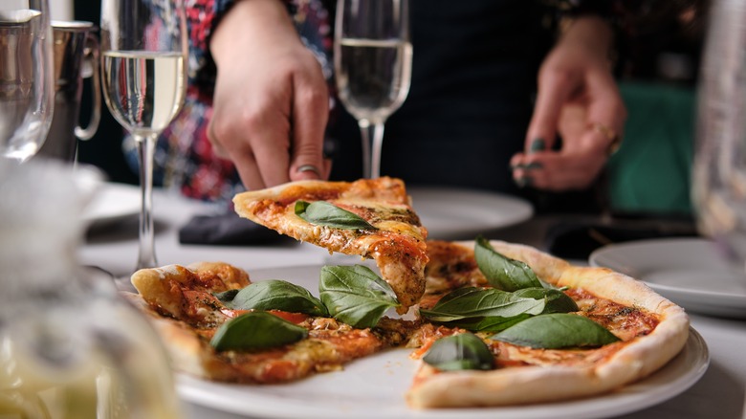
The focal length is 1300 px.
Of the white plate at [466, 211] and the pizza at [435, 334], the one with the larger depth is the white plate.
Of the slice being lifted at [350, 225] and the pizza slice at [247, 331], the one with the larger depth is the slice being lifted.
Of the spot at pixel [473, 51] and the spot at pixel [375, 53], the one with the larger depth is the spot at pixel [473, 51].
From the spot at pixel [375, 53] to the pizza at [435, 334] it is 37.6 centimetres.
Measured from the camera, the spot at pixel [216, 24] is 101.1 centimetres away.
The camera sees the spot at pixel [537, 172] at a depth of 112.9 centimetres.
